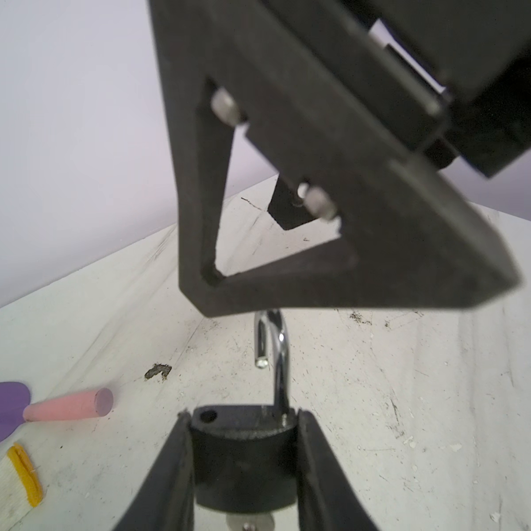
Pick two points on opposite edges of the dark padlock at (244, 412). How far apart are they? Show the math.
Real span: about 3.0 cm
Endpoints: (192, 417), (292, 409)
Span in pixels = sqrt((292 - 192)^2 + (417 - 409)^2) = 100 px
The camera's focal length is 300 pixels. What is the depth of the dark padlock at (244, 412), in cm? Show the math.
Depth = focal length * real span / span in pixels = 300 * 3.0 / 100 = 9.0 cm
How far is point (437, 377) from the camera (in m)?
0.312
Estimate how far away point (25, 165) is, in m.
0.441
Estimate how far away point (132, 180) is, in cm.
53.8
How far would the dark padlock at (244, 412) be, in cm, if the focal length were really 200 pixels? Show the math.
Depth = focal length * real span / span in pixels = 200 * 3.0 / 100 = 6.0 cm
